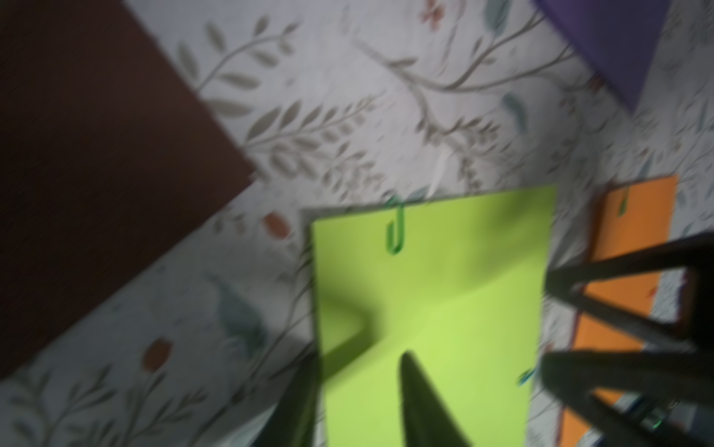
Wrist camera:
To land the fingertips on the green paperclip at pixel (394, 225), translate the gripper 15mm right, 42mm up and 27mm forward.
